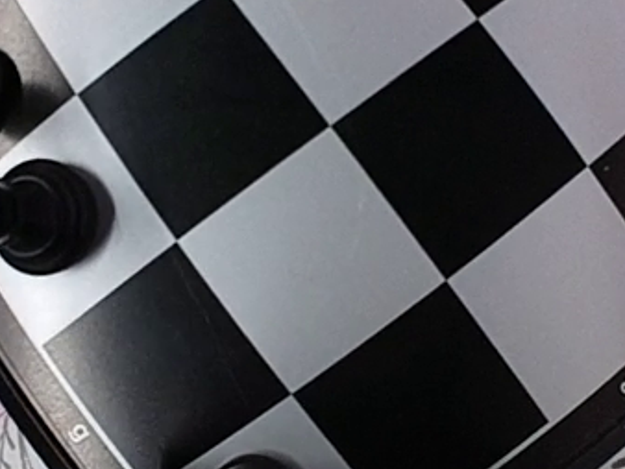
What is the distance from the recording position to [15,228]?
0.285 feet

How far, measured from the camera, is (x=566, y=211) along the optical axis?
100 millimetres

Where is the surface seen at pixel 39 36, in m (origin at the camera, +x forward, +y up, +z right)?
(0.103, 0.035, -0.050)

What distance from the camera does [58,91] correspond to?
103mm

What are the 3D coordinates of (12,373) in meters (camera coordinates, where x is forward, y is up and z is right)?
(0.103, -0.026, -0.054)

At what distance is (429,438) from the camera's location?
10.1 cm

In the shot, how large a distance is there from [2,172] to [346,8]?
0.067 m

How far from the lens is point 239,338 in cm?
10.2

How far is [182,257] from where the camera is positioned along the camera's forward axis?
10.2cm

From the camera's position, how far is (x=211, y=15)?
0.102m

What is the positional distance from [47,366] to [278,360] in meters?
0.041

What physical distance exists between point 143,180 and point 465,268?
0.055 meters

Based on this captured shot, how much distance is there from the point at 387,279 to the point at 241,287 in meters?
0.024

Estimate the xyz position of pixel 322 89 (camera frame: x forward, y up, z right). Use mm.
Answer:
(101, 24, 2)

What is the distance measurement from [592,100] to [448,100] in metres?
0.026

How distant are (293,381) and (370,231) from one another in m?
0.028

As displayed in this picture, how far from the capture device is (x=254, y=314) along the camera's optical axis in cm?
10.2

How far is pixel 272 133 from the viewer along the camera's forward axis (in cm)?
10.2
